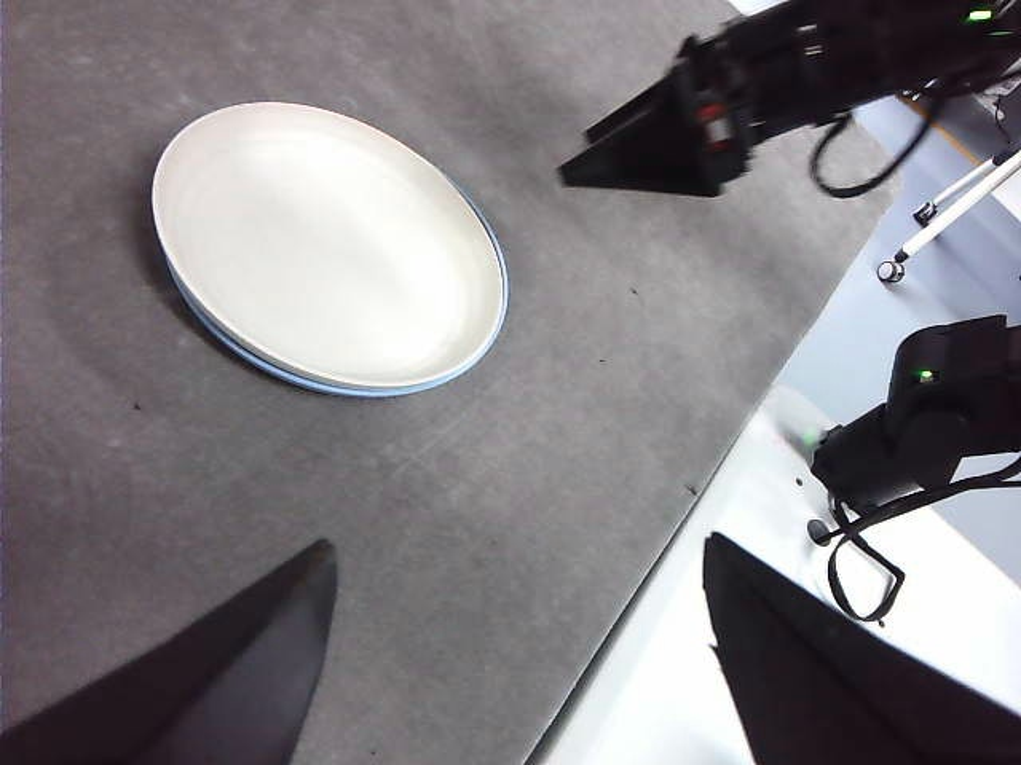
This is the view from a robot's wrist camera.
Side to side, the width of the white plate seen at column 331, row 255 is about 0.204 m.
